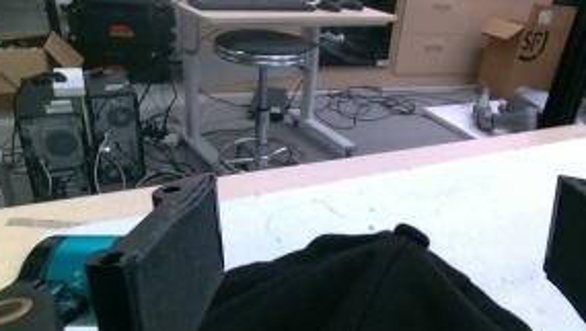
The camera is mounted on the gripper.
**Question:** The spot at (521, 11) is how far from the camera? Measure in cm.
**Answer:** 314.8 centimeters from the camera.

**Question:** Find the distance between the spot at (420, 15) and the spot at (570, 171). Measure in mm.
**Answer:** Best guess: 2585 millimeters.

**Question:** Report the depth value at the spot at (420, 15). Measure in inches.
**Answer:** The depth is 114.5 inches.

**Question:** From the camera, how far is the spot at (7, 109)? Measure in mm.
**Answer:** It's about 2243 millimeters away.

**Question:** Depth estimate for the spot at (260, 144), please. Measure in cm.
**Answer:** The depth is 164.8 centimeters.

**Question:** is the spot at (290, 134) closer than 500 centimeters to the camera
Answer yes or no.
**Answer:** Yes

